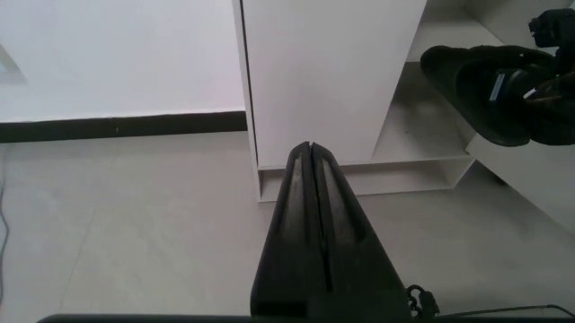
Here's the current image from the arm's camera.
Query: Check: pixel (446, 174) nearer than 100 centimetres to camera? Reply YES or NO.
Result: YES
Query: What's the range from the camera to pixel (173, 79)? Use a full sentence.
Result: The distance between the lens and pixel (173, 79) is 64.1 centimetres.
Query: Tell me if pixel (211, 40) is beyond 40 centimetres from the camera. Reply YES or NO.
Result: YES
Query: how about pixel (136, 195), is it farther than 30 centimetres from the camera
Reply YES or NO.
Result: YES
Query: How far are pixel (173, 79) and pixel (446, 174) from each other? Use a full sentence.
Result: As the crow flies, pixel (173, 79) to pixel (446, 174) is 66.0 centimetres.
